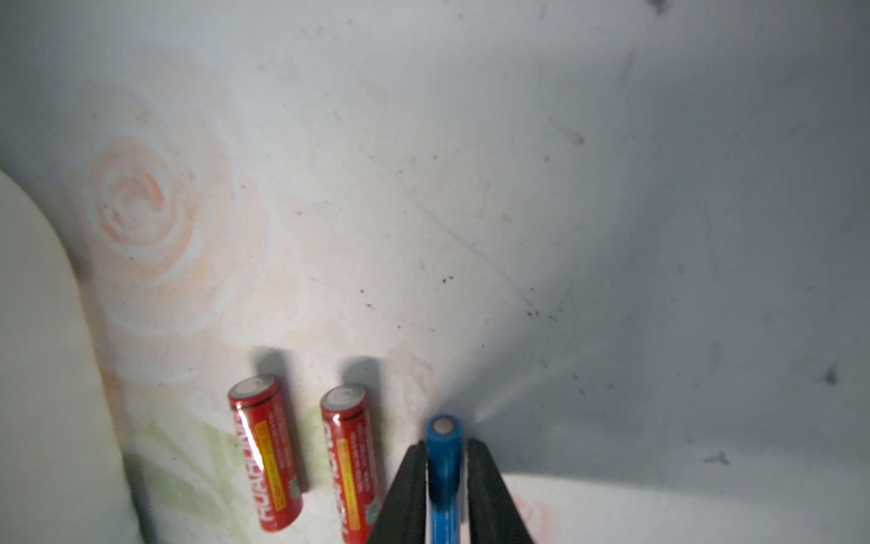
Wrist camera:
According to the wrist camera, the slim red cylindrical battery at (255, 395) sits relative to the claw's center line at 0.7 in up.
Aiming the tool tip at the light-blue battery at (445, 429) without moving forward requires 0.1 in to the right and 0.4 in up.
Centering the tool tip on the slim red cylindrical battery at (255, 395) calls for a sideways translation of 2.2 in to the left.
